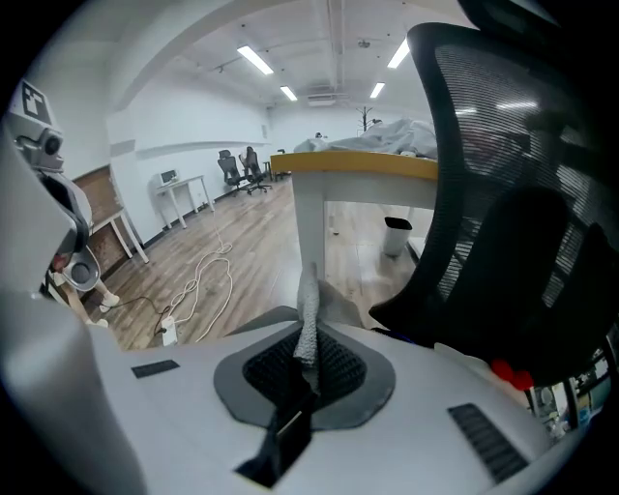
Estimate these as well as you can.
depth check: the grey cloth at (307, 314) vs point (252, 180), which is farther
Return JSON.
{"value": "point (252, 180)"}
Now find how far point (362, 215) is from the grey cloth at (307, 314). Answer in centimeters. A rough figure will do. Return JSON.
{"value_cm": 201}
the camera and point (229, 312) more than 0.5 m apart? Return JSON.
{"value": true}
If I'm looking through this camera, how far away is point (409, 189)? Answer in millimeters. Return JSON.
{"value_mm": 167}
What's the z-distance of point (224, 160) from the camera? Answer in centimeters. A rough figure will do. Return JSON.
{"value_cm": 285}
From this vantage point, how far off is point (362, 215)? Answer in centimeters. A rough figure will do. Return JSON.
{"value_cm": 191}
